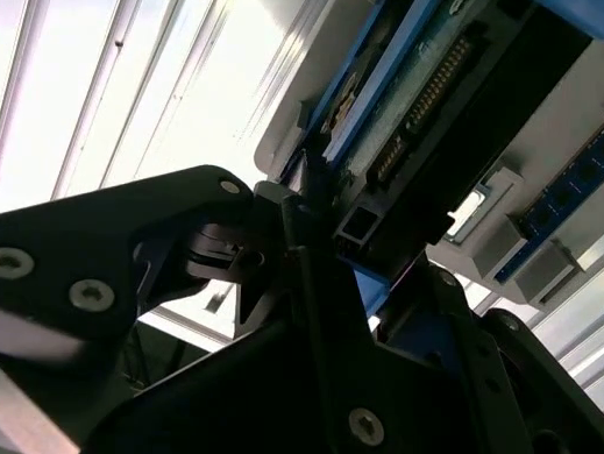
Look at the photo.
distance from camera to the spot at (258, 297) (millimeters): 110
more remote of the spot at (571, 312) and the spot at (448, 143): spot at (571, 312)
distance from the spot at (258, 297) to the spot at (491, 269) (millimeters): 203
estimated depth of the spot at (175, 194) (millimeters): 98
